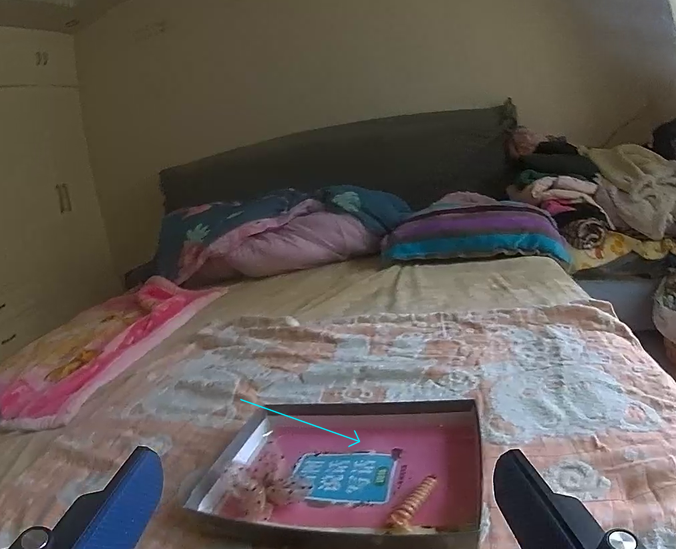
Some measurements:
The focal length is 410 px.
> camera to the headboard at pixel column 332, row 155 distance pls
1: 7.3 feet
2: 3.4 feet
1: 7.3 feet
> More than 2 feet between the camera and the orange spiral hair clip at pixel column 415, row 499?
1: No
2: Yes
1: No
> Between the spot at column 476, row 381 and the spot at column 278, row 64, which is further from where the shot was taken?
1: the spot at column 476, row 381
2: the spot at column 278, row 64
2: the spot at column 278, row 64
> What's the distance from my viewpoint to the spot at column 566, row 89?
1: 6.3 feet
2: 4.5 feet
1: 6.3 feet
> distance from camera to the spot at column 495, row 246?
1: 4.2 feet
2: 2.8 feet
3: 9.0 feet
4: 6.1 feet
1: 4.2 feet
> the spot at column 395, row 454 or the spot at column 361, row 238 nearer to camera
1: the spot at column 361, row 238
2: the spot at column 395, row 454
2: the spot at column 395, row 454
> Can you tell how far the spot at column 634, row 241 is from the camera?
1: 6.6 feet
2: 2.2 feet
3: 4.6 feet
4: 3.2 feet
3: 4.6 feet
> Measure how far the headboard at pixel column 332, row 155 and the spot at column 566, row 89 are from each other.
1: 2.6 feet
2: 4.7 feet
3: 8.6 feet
2: 4.7 feet
